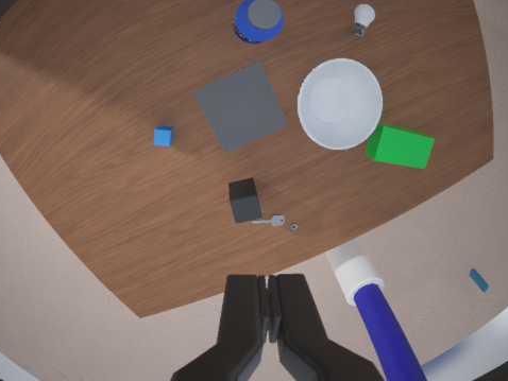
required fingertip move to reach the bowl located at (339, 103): right: 132 millimetres, then up: 20 millimetres, then forward: 303 millimetres
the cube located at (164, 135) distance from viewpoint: 340 millimetres
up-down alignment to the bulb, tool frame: up: 139 millimetres
